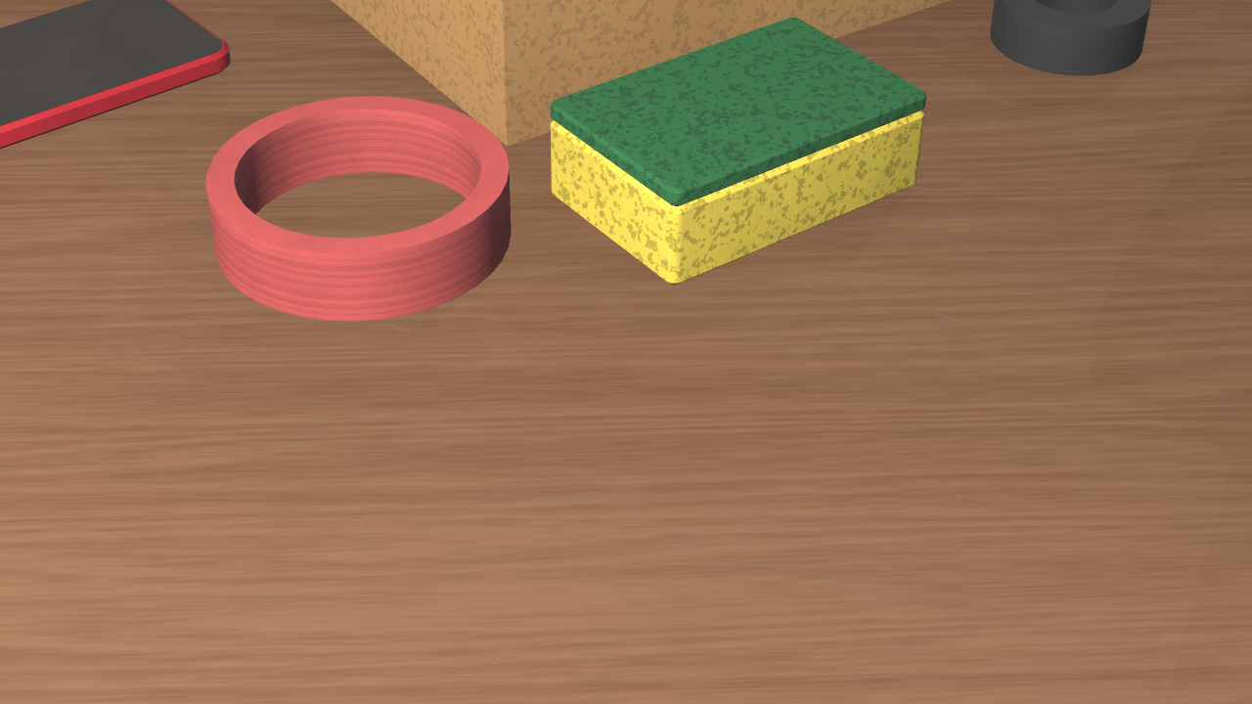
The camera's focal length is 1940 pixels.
* **the sponge near (735,147) camera distance:** 59.2cm
* **measured depth of point (709,40):** 68.8cm
* **range the sponge near (735,147) to point (518,124):** 9.7cm
* **3D distance between point (709,40) and point (639,262):** 12.1cm
* **depth of point (929,507):** 51.3cm
* **camera depth of point (318,285):** 57.1cm
* **point (210,205) vs point (1201,603) farther:** point (210,205)
